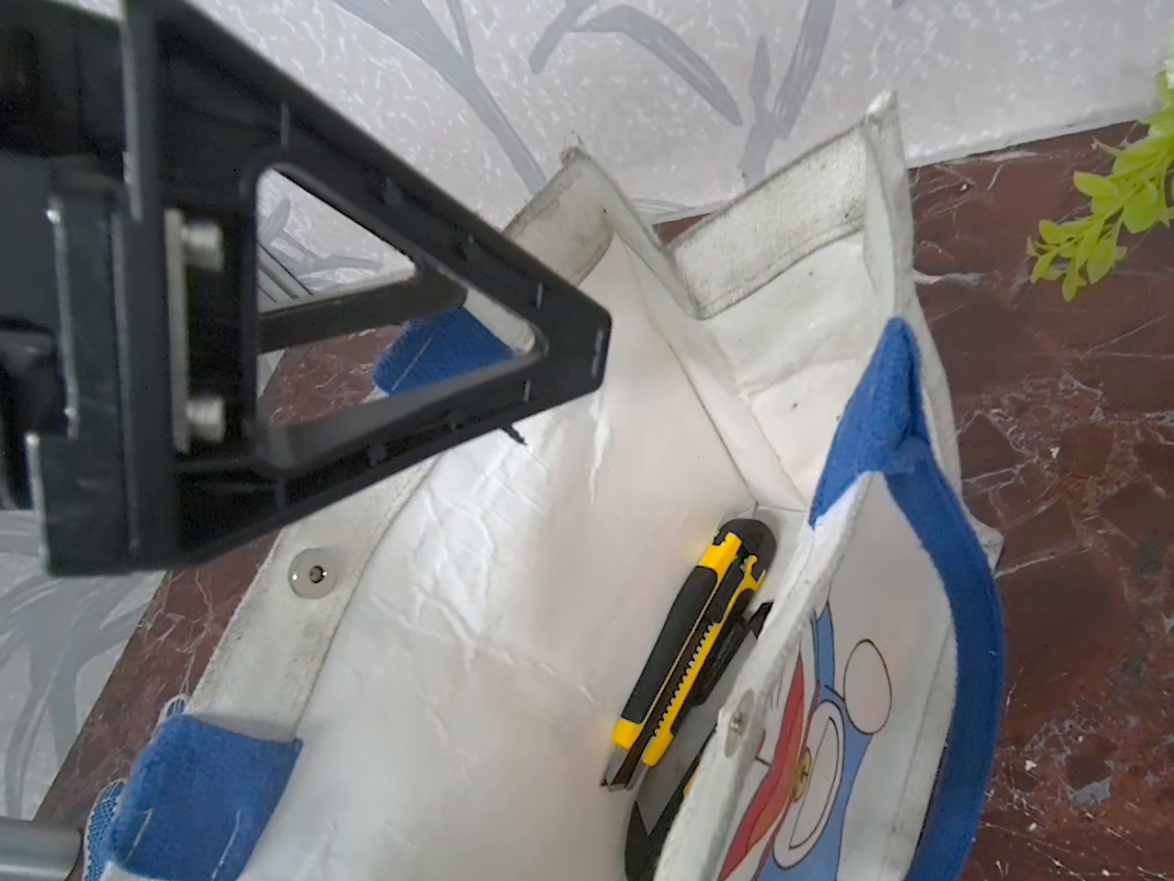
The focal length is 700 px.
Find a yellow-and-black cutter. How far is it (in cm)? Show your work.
Pixel: (730, 572)
Edges: (627, 786), (752, 519)
Size in pixels = √((752 - 627)² + (786 - 519)²) = 295 px
True size ≈ 15.1 cm
Distance = focal length × true size / size in pixels = 700 × 15.1 / 295 = 35.8 cm
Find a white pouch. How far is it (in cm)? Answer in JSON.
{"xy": [737, 398], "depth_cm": 26.2}
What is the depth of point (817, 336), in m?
0.240
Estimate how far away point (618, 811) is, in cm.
35.4
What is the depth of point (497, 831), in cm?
27.9
